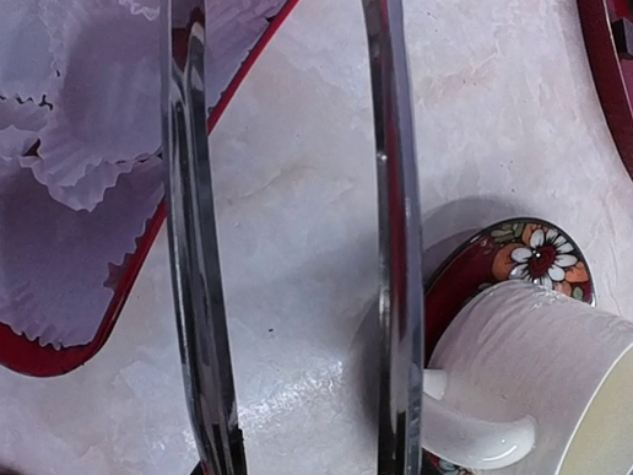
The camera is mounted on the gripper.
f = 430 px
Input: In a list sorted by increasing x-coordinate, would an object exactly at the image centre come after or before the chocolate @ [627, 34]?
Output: before
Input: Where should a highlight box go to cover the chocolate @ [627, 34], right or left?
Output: right
